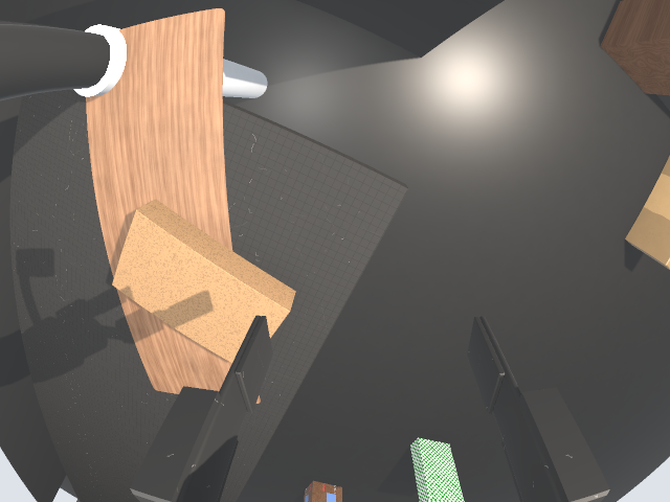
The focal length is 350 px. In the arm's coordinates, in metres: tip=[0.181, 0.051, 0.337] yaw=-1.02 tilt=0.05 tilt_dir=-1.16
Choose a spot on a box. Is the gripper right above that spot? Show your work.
Box: pixel (196, 281)
Where the gripper would land: (360, 195)
Gap right in the picture ≈ -0.189 m
Gap up in the picture ≈ -0.080 m
Picture right, in the arm's axes = (cos(yaw), sin(yaw)) = (cos(-1.02), sin(-1.02)) = (0.523, -0.852)
Picture up, in the arm's axes = (-sin(yaw), cos(yaw)) = (0.852, 0.523)
Move = gap right · picture right + gap up · picture up = -0.189 · (0.523, -0.852) + (-0.080) · (0.852, 0.523) = (-0.167, 0.119) m
Goal = tip + move = (0.181, 0.051) + (-0.167, 0.119) = (0.014, 0.170) m
Distance to move = √((-0.167)² + 0.119²) = 0.205 m
Lined up (within 0.02 m)? 0.205 ≥ 0.02, so no
